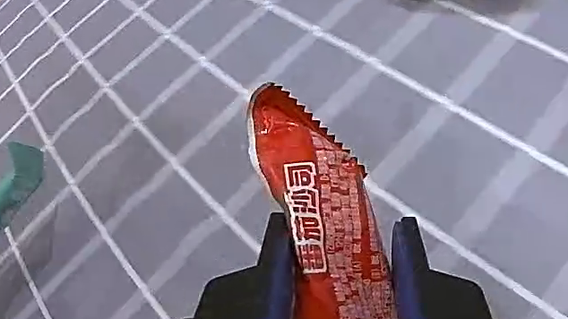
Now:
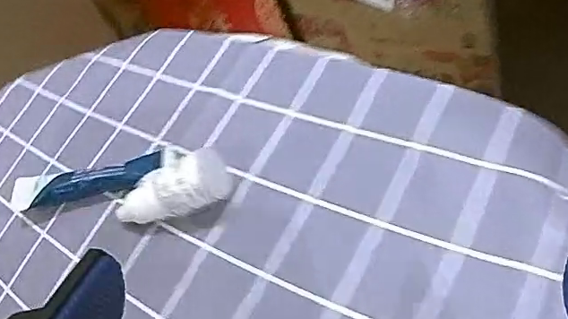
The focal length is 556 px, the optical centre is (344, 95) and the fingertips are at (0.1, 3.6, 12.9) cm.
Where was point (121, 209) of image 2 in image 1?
out of view
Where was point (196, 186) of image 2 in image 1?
out of view
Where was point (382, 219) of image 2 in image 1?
out of view
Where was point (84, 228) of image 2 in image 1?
[327, 0]
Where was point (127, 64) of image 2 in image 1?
out of view
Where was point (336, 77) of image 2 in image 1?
out of view
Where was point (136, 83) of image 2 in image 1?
out of view
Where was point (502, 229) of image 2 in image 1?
out of view
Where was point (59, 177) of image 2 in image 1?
out of view
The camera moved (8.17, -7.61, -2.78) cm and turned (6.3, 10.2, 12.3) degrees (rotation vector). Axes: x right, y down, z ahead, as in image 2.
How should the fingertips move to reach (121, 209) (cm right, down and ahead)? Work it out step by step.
In image 1: out of view, so can't triangulate
Depth ≈ 24.5 cm
Right of the camera ≈ -10.6 cm
Down from the camera ≈ 5.4 cm
Offset = (right, down, depth) - fingertips = (-10.6, 5.4, 24.5) - (0.1, 3.6, 12.9) = (-10.7, 1.8, 11.6) cm
Would the fingertips close on that exact spot? no
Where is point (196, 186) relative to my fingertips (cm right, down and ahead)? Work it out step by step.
In image 1: out of view, so can't triangulate
Depth ≈ 23.2 cm
Right of the camera ≈ -6.4 cm
Down from the camera ≈ 4.0 cm
Offset = (right, down, depth) - fingertips = (-6.4, 4.0, 23.2) - (0.1, 3.6, 12.9) = (-6.5, 0.4, 10.3) cm
Would the fingertips close on that exact spot? no
